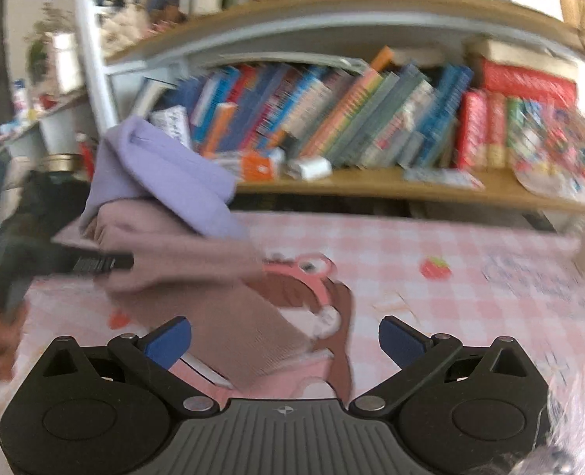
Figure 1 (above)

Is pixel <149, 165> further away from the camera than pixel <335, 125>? no
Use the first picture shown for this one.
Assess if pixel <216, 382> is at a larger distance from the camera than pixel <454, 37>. no
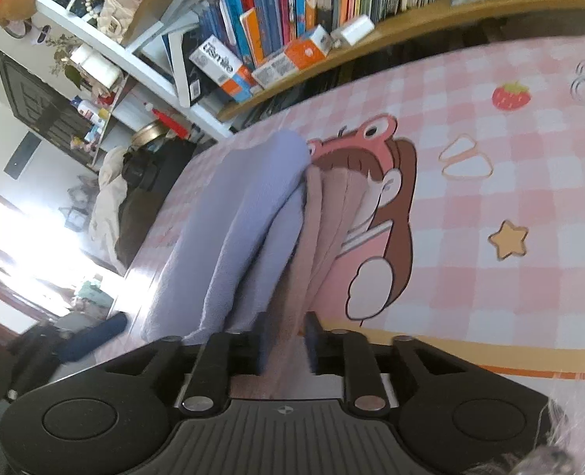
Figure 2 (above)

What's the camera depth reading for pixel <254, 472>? roughly 3.7 centimetres
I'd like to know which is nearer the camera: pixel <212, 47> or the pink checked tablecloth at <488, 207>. the pink checked tablecloth at <488, 207>
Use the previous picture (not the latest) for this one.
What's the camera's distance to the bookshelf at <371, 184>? roughly 42.5 centimetres
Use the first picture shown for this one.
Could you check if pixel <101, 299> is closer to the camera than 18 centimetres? no
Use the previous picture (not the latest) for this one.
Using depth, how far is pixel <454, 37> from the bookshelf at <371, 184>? roughly 36.3 centimetres
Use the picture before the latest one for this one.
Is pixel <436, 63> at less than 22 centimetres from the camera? no
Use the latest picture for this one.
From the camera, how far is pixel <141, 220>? roughly 66.9 centimetres
